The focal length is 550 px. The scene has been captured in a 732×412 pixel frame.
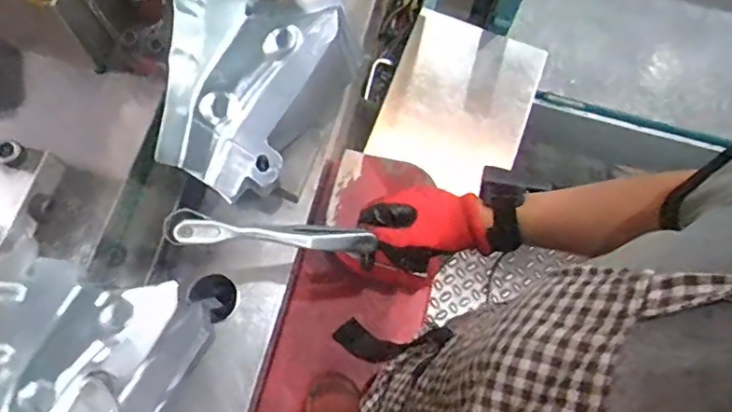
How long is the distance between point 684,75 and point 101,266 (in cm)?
117.5

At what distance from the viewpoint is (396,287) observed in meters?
0.641

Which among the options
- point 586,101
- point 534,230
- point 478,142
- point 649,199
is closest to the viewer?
point 649,199

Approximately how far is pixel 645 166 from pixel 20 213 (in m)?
1.131

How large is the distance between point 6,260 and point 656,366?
0.482m

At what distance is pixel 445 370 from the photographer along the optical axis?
385 mm

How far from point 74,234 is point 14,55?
0.214 m

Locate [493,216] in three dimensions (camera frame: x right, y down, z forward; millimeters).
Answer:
(116, 10, 504)

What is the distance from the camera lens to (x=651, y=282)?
9.86 inches

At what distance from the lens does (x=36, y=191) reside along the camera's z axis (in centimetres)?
52.2

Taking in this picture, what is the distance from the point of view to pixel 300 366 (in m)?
0.613

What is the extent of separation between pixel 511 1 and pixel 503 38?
2.46 inches

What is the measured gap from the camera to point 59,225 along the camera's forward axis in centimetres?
53.3

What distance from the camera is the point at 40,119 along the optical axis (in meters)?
0.579

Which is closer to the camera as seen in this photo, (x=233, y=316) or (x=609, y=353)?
(x=609, y=353)

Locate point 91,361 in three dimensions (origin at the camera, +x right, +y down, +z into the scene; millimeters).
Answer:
(-235, 133, 475)

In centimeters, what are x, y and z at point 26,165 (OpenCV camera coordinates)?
(-31.9, -3.8, 52.0)

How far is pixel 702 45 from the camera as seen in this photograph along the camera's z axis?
49.47 inches

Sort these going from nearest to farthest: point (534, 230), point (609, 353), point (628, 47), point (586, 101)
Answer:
1. point (609, 353)
2. point (534, 230)
3. point (586, 101)
4. point (628, 47)

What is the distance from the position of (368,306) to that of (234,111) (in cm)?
26.4

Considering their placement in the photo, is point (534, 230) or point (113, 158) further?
point (113, 158)

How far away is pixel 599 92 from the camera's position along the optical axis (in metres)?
1.137

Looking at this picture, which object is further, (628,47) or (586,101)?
(628,47)
